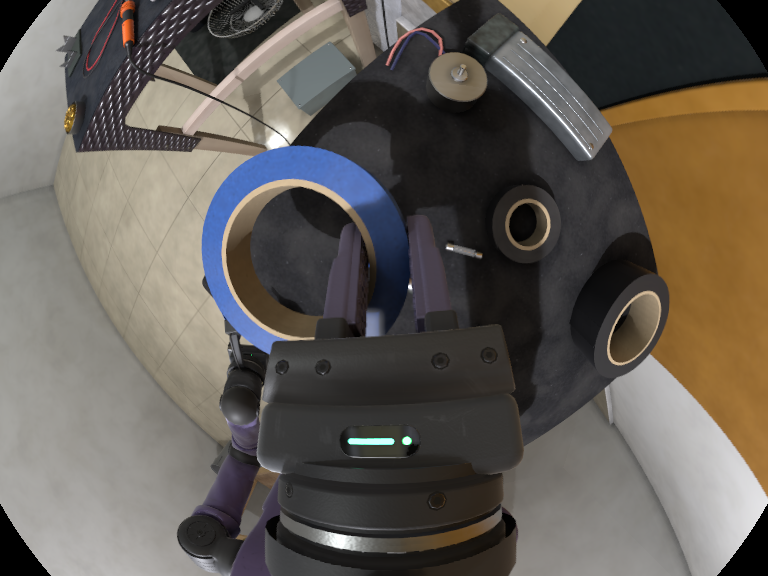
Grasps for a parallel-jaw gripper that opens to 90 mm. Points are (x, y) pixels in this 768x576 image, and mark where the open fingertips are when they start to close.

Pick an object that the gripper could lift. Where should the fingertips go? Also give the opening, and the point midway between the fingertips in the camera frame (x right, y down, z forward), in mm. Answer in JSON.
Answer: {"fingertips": [[415, 67], [493, 102]], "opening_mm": 63, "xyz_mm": [52, -150, 150]}

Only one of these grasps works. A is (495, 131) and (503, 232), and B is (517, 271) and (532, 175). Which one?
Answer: B

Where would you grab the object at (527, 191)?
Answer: [[506, 269], [532, 174]]

